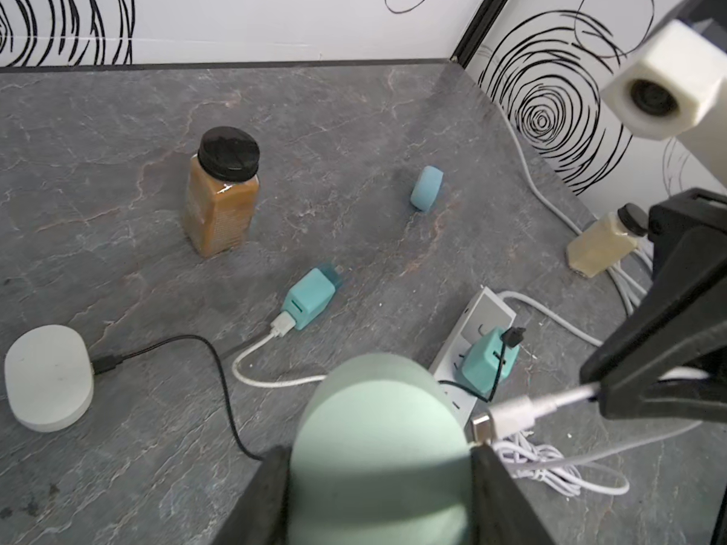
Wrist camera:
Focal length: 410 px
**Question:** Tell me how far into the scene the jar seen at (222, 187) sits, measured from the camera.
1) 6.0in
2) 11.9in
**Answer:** 2

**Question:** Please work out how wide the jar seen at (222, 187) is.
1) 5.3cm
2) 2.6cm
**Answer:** 1

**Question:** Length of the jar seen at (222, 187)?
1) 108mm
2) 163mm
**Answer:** 1

